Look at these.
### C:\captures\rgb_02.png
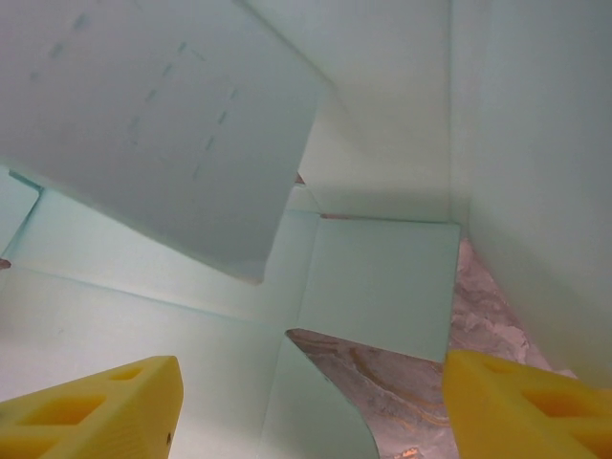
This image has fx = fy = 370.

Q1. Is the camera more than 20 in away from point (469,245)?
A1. no

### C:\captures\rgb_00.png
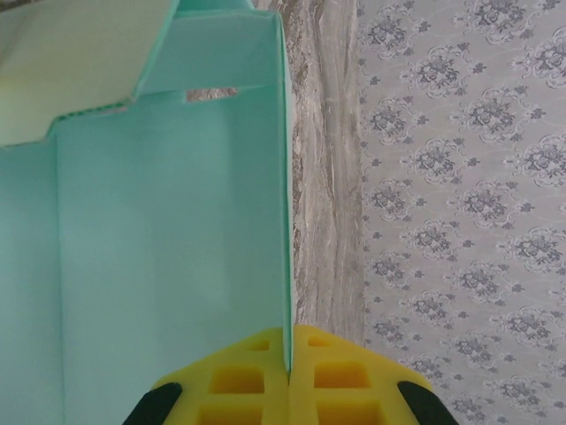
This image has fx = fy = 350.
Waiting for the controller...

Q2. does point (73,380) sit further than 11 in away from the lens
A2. no

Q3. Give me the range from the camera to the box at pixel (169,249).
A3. approximately 5.4 in

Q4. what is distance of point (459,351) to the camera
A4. approximately 21.3 in

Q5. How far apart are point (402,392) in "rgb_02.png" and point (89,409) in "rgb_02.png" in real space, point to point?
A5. approximately 5.3 in

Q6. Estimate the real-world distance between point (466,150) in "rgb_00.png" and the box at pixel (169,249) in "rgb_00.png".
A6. approximately 17.3 in

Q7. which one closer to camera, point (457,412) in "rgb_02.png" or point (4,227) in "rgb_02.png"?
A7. point (457,412) in "rgb_02.png"

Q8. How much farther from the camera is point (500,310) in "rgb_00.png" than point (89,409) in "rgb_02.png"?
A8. 16.6 in

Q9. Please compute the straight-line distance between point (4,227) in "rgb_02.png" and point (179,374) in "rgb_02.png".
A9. approximately 5.0 in

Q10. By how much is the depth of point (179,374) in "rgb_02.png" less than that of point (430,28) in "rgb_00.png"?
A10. 13.4 in

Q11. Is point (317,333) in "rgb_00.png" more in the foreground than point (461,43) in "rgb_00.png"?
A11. yes

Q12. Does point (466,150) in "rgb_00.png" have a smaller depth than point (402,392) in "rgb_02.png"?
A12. no

